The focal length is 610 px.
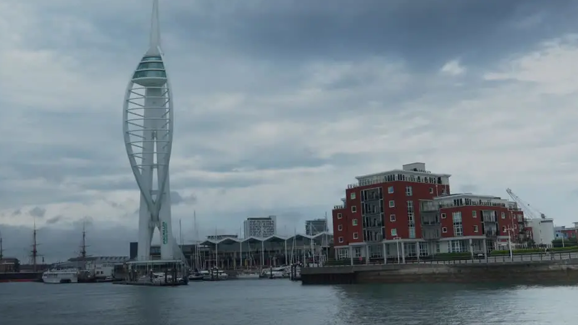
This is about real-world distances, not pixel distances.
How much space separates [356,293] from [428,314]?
29.5 m

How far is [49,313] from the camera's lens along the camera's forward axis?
72005 mm

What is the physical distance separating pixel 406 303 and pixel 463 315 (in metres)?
12.6

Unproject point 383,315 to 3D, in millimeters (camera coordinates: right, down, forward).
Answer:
(8061, 13029, 52414)

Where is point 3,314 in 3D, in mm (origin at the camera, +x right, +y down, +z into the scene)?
(-34605, 18447, 72943)

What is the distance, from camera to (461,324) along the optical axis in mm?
44526

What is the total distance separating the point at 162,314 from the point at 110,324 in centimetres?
897

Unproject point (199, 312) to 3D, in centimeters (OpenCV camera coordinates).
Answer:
(-976, 1634, 6640)

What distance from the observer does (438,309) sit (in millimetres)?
54330

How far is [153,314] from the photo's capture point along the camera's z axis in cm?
6562

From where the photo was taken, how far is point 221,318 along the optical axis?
58.2 m

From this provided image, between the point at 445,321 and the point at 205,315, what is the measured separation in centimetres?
2612

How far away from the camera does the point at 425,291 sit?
77.3 meters

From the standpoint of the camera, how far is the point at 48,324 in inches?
2320

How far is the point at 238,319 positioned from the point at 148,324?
8.20 m

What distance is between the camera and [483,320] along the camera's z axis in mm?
45969

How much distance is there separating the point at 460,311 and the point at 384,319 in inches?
280

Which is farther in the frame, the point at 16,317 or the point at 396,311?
the point at 16,317

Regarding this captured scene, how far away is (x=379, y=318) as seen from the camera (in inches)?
1982
